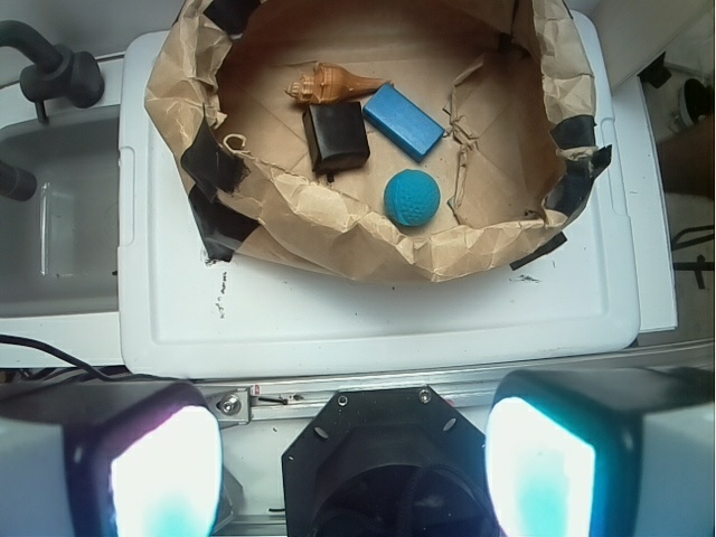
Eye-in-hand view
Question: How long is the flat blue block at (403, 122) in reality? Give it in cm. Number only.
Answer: 6

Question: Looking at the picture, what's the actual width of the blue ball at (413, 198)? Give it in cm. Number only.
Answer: 4

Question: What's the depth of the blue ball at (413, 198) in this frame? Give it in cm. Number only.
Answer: 27

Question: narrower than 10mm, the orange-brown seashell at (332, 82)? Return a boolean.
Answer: False

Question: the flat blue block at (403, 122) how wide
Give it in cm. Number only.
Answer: 3

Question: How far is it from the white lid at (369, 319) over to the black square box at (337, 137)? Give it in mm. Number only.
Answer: 139

